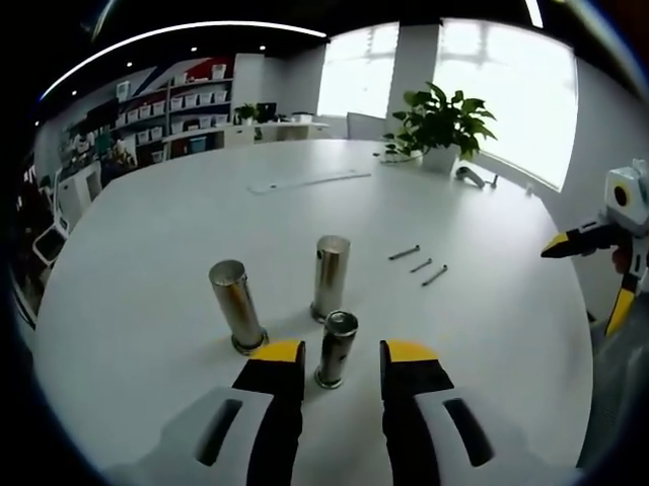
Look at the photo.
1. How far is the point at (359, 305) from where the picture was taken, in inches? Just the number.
6.8
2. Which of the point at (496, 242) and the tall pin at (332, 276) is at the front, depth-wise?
tall pin at (332, 276)
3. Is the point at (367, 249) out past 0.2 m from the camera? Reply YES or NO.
YES
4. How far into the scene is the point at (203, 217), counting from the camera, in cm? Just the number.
25.7
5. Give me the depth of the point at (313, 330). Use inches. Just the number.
5.8
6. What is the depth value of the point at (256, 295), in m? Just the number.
0.165
